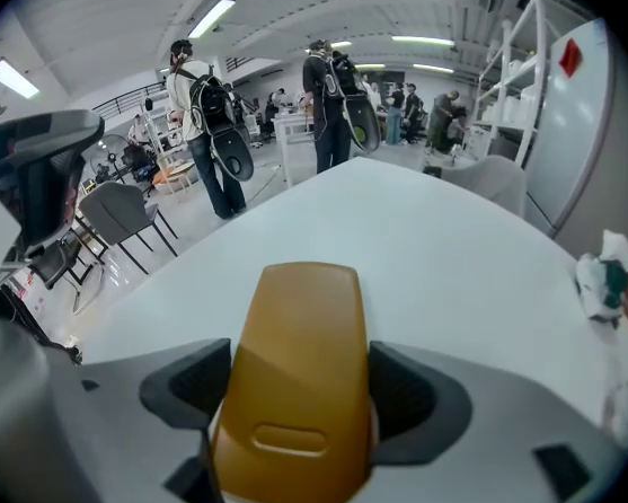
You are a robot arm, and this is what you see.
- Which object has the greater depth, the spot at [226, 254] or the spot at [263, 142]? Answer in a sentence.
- When the spot at [226, 254] and the spot at [263, 142] are compared by camera distance, the farther is the spot at [263, 142].
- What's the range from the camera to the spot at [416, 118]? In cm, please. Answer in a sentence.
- Along the camera's viewing axis, the spot at [416, 118] is 361.3 centimetres out.
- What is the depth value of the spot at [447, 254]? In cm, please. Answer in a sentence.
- The distance from the camera to the spot at [447, 254] is 16.6 centimetres.
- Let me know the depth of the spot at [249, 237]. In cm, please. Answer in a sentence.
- The range from the camera to the spot at [249, 237] is 18.6 centimetres.
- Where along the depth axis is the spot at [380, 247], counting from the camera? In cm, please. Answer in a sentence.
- The camera sees the spot at [380, 247] at a depth of 17.4 centimetres.
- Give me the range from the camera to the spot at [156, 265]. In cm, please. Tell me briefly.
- The depth of the spot at [156, 265] is 125.7 centimetres.
